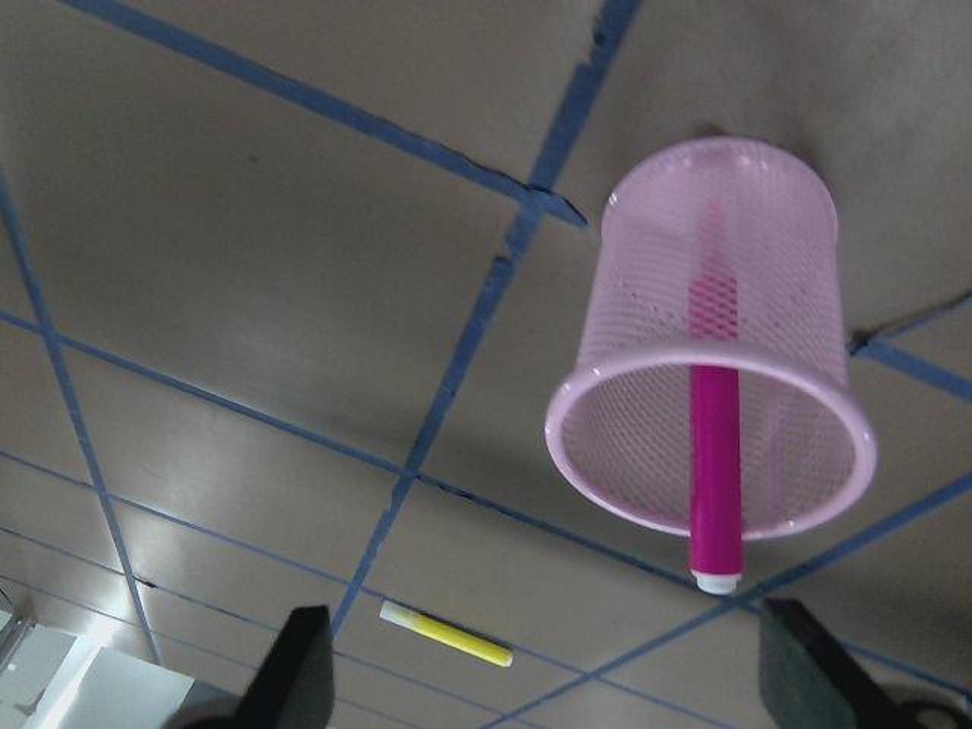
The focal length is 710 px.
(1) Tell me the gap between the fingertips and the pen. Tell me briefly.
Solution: Looks like 7.8 centimeters.
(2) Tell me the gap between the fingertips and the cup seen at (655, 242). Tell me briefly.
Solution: Looks like 11.2 centimeters.
